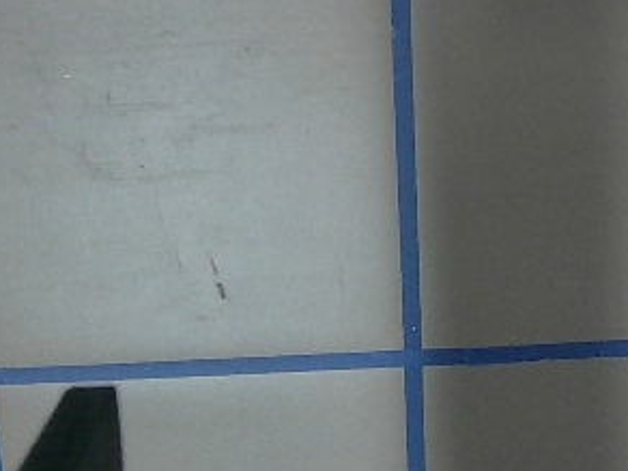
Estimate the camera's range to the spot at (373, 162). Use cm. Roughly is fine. Around 51 centimetres.
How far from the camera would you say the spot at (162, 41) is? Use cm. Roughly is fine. The camera is 50 centimetres from the spot at (162, 41).
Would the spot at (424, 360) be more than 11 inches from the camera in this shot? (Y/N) Y
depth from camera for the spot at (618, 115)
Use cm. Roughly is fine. Around 50 centimetres.
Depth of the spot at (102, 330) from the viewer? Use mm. About 537 millimetres.
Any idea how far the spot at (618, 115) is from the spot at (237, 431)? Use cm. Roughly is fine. That's roughly 26 centimetres.
